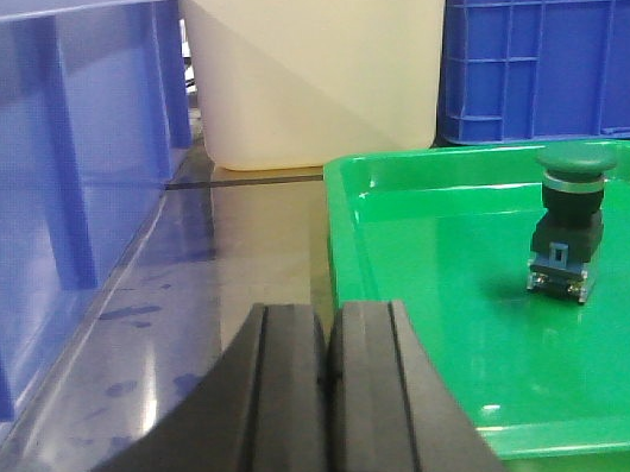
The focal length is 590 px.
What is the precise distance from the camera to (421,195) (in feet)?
1.52

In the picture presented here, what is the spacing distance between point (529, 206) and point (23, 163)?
13.11 inches

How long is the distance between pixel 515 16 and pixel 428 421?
1.719ft

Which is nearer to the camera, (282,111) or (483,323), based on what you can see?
(483,323)

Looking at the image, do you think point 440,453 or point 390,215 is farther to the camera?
point 390,215

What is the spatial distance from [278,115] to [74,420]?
332mm

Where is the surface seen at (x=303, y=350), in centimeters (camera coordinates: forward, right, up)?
(9.3, -0.2, -1.8)

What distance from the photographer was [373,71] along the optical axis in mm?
508

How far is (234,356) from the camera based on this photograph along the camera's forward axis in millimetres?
90

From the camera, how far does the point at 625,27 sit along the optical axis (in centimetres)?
52.7

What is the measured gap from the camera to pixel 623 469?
0.611 feet

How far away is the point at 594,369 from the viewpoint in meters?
0.26

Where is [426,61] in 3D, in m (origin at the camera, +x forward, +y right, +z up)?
(0.517, 0.099, 0.157)

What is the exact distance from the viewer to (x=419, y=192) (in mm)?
467

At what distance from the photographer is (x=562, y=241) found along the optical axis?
29.4cm

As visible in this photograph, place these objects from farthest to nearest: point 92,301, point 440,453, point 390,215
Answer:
point 390,215
point 92,301
point 440,453

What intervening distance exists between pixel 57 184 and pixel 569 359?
0.25m

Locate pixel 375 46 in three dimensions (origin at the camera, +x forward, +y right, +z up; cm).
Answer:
(49.9, 5.2, 16.4)

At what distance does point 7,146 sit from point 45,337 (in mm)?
90

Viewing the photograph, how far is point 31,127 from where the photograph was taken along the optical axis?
26.1cm

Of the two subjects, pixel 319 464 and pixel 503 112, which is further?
pixel 503 112

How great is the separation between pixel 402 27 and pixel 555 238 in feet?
0.89

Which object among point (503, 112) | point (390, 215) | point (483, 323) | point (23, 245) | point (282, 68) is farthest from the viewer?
point (503, 112)
